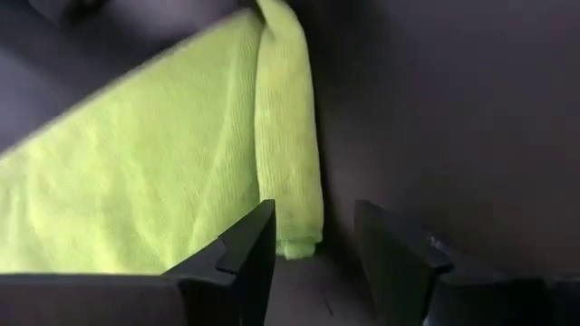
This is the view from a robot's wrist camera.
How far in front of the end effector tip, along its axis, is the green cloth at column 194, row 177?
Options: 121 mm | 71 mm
71 mm
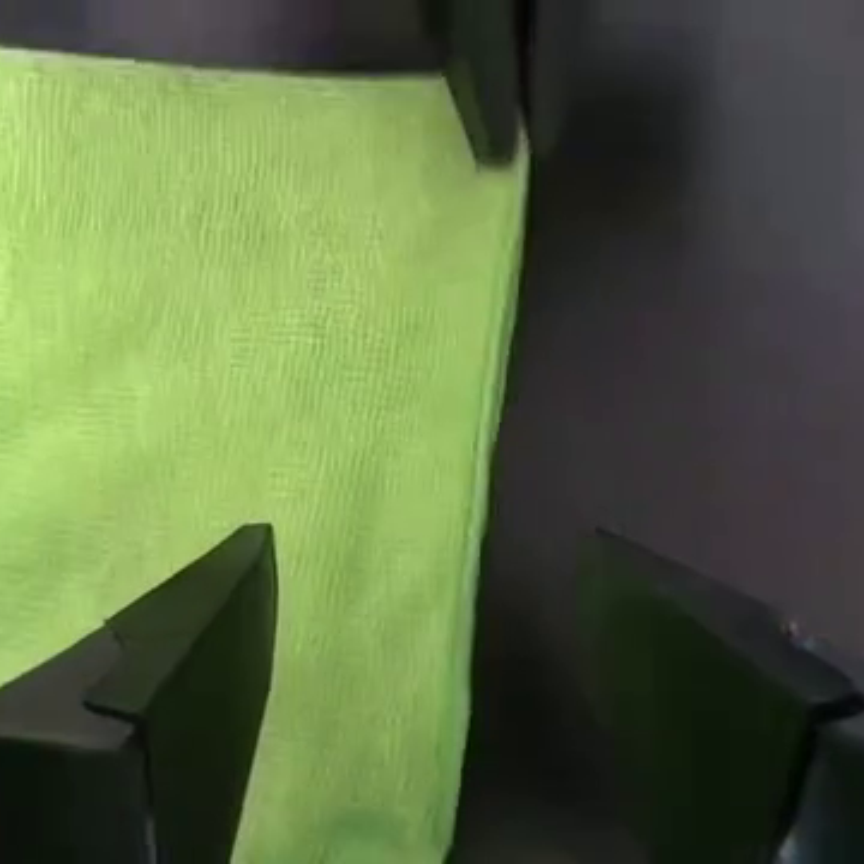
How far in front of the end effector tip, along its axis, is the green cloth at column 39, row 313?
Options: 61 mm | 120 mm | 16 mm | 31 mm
61 mm
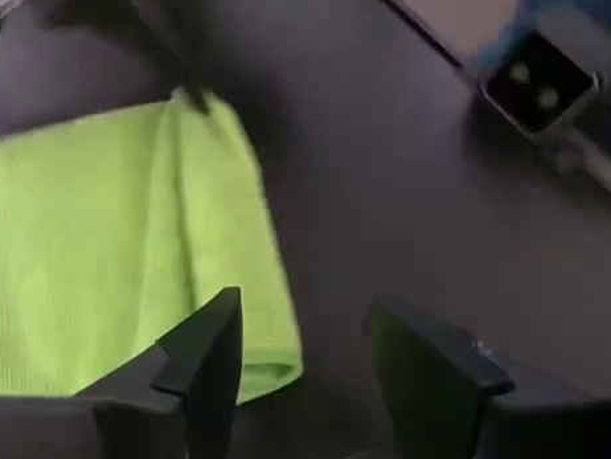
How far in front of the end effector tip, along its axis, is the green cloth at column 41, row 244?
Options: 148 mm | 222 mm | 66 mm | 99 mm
99 mm
